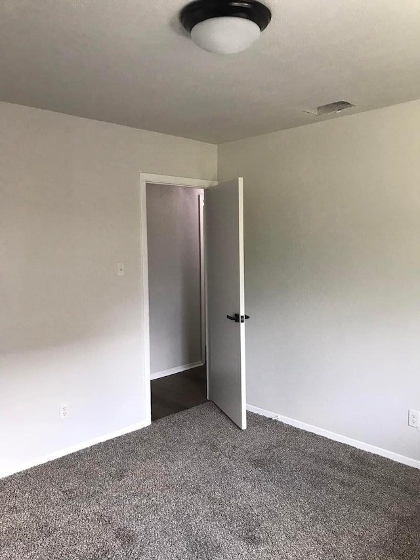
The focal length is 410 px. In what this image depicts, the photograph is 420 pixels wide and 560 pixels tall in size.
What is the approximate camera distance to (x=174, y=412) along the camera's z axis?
367cm

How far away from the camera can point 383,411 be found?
287cm

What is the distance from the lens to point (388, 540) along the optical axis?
2.08 m

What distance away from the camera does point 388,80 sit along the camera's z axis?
89.0 inches

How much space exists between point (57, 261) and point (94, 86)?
1.18 m

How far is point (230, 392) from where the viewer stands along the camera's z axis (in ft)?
11.3

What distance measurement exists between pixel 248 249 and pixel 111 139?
4.69 feet

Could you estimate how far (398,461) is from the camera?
2805 millimetres

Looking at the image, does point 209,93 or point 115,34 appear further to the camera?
point 209,93

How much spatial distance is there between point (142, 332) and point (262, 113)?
6.23 feet

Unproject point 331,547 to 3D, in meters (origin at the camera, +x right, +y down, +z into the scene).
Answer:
(0.60, 1.32, 2.03)

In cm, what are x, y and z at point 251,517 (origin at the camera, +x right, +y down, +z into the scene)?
(23, 130, 225)

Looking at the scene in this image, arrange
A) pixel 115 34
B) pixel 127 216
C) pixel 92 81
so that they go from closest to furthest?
pixel 115 34 < pixel 92 81 < pixel 127 216

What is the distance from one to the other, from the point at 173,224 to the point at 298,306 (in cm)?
198

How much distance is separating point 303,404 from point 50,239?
7.58 ft

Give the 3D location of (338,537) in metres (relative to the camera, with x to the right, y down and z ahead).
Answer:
(0.65, 1.31, 2.10)

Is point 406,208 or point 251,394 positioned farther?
point 251,394

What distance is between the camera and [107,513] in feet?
7.55

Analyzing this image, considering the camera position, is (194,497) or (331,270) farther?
(331,270)

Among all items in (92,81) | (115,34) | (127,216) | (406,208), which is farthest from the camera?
(127,216)

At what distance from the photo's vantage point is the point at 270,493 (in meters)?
2.47

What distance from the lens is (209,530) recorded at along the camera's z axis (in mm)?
2154

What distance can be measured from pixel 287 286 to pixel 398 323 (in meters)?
0.91
